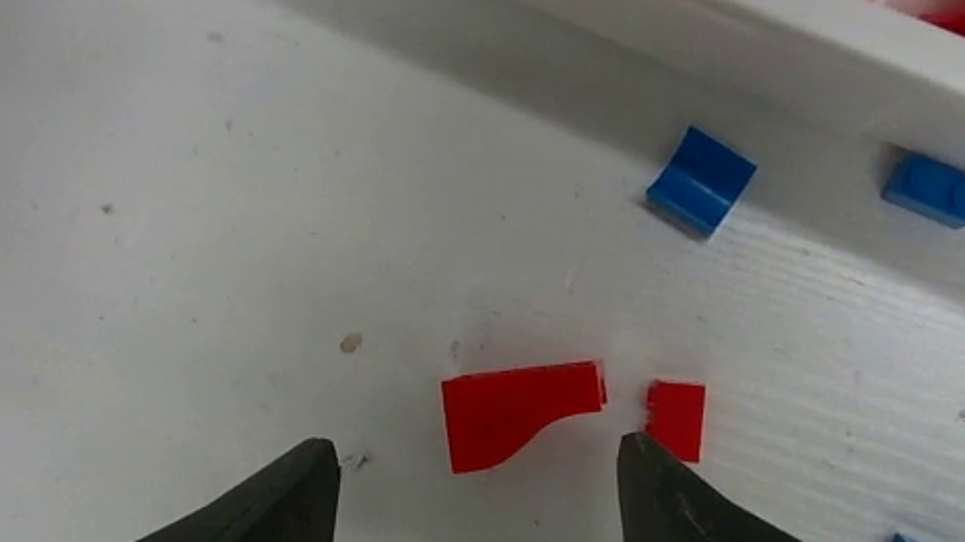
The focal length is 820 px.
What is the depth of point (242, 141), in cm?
18.9
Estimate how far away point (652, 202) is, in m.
0.17
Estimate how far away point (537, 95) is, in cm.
17.5
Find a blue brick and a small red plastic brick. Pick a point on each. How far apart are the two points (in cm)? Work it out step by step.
Blue brick: pixel (924, 186), depth ≈ 15.0 cm
Small red plastic brick: pixel (504, 409), depth ≈ 16.4 cm
Offset across the image ≈ 8.9 cm
Depth offset = 16.4 - 15.0 = 1.4 cm
Straight-line distance = √(offset across the image² + depth offset²) = √(8.9² + 1.4²) = 9.0 cm
